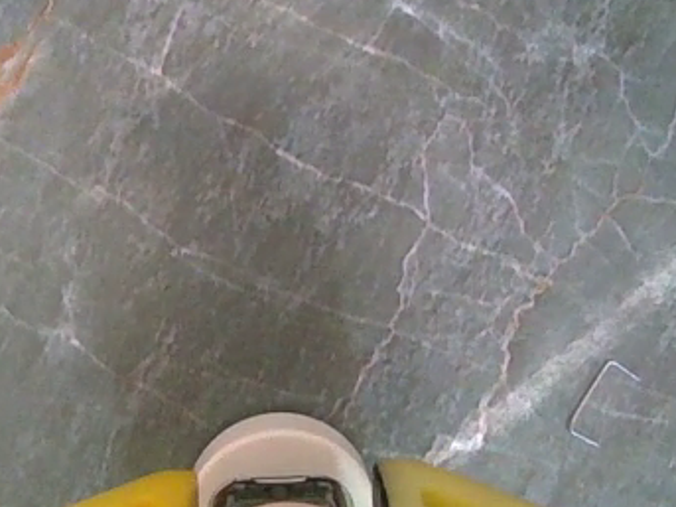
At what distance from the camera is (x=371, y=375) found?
0.116 m

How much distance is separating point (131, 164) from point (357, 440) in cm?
5.3

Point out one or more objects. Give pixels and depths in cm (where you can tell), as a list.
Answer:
- loose wire staple (604, 403)
- table (261, 38): 10.8 cm

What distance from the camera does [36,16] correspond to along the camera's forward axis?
0.340 feet

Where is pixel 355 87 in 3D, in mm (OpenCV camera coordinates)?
(2, -24, 110)

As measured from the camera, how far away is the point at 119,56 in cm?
10.6

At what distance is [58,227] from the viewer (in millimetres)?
108

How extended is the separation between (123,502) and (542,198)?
7.2 centimetres

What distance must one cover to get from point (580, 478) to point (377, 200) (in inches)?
2.10

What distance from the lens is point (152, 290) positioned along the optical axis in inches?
4.36

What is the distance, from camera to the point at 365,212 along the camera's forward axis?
11.3cm

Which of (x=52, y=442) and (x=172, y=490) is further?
(x=52, y=442)

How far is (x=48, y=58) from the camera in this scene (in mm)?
105

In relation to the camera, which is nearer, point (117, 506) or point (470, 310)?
point (117, 506)

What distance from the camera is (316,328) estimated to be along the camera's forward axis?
114mm

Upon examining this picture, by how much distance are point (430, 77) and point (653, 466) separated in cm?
6.9

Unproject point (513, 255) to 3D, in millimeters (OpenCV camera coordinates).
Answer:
(26, 0, 116)
